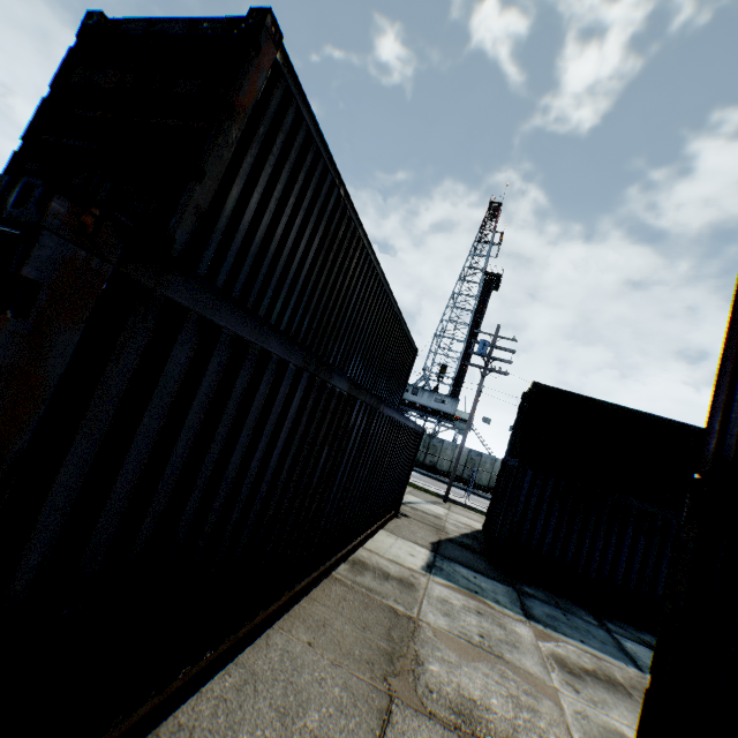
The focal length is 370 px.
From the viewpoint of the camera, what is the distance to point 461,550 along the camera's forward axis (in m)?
10.7

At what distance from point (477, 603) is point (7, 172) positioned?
31.3 ft

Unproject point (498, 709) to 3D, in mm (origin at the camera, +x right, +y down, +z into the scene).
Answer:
(1480, 3889, 4211)

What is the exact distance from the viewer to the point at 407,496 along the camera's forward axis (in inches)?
662

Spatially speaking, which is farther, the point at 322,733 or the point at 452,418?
the point at 452,418

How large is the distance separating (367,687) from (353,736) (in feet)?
2.17

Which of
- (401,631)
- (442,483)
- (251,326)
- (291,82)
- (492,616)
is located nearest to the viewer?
(251,326)

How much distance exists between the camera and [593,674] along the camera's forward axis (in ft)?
19.4

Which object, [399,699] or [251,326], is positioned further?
[399,699]

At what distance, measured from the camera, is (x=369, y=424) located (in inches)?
239

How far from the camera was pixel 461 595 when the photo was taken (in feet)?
23.8

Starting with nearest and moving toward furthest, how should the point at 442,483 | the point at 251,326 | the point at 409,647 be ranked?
the point at 251,326 → the point at 409,647 → the point at 442,483

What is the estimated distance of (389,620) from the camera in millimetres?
5316

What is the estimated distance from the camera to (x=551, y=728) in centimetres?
422

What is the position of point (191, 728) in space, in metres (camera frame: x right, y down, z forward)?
(-1.33, 2.69, 2.76)

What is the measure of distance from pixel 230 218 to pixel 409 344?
397 inches

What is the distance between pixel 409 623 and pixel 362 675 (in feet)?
5.49

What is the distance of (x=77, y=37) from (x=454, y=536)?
1368cm

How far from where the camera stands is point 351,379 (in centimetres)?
454

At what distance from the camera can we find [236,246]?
163 inches

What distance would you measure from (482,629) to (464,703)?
225 cm

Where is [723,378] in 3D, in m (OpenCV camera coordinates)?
(3.81, 0.11, 3.97)
